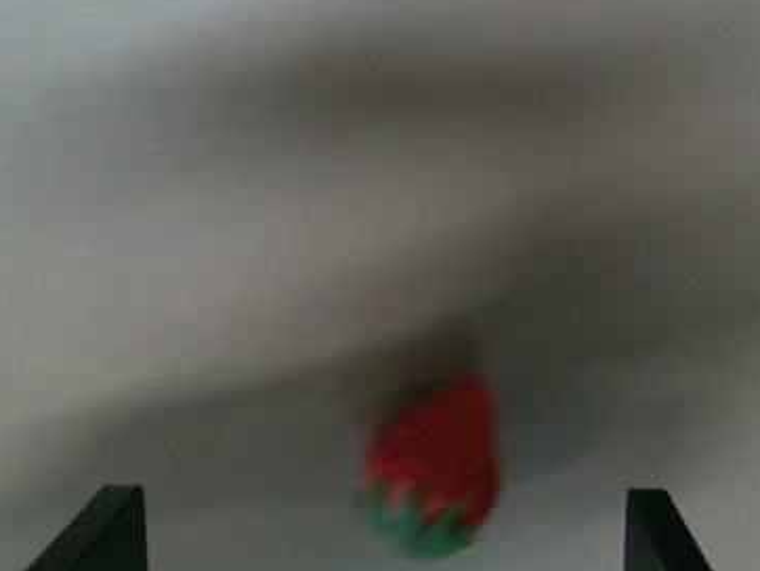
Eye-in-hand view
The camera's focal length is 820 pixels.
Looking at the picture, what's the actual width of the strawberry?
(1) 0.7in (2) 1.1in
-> 2
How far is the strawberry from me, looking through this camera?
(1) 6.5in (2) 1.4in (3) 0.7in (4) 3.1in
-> 1
